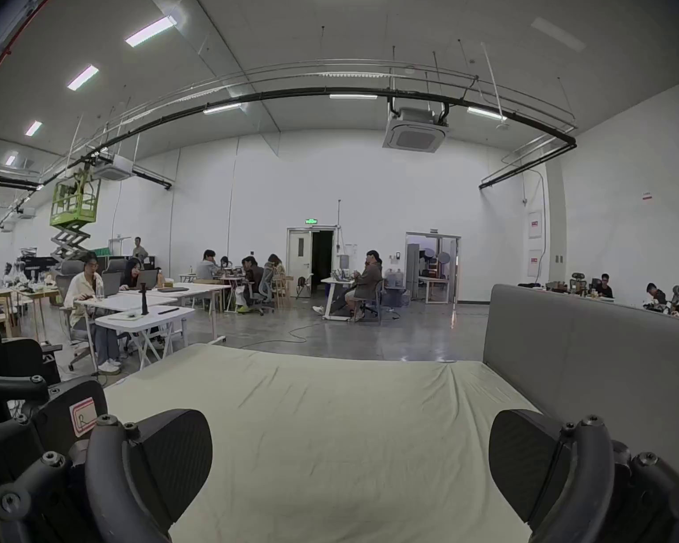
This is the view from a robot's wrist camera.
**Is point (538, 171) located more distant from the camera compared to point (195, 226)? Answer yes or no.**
No.

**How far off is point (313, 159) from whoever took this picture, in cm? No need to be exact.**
Its depth is about 720 cm.

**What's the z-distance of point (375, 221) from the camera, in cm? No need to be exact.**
Around 710 cm.

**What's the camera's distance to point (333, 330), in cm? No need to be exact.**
Its depth is about 394 cm.

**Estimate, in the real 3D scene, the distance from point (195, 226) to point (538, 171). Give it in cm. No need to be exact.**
Around 1113 cm, point to point.

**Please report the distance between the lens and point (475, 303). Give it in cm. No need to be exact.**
That's 689 cm.

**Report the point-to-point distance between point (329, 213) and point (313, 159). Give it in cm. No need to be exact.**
Around 179 cm.

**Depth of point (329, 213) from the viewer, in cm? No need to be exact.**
Its depth is about 721 cm.

